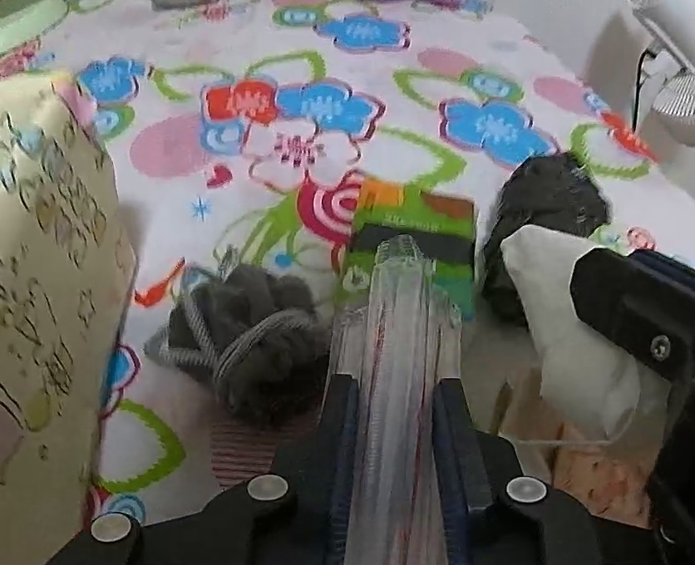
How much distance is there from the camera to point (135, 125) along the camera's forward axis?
0.299 meters

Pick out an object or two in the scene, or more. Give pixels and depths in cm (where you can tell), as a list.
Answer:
- clear plastic pack (397, 426)
- flowered tablecloth (252, 26): 41.1 cm

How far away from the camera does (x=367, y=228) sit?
0.210 meters

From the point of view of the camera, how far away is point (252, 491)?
7.9 cm

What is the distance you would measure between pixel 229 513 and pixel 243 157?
0.773 ft

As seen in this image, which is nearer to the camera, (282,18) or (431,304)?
(431,304)

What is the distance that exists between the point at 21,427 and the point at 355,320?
99 mm

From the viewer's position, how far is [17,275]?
11.5 centimetres

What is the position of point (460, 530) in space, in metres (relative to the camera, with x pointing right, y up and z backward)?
(0.017, -0.039, -0.072)

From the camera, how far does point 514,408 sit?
184 millimetres

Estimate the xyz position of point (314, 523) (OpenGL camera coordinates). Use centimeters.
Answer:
(-0.6, -3.9, -7.5)

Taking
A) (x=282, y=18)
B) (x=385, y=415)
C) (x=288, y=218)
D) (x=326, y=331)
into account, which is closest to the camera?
(x=385, y=415)

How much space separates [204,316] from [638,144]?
1.076ft

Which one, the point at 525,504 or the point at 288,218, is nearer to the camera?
the point at 525,504

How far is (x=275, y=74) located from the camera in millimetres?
349

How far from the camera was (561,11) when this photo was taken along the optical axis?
0.667 metres

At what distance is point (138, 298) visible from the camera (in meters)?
0.213

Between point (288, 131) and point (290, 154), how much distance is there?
0.084 feet
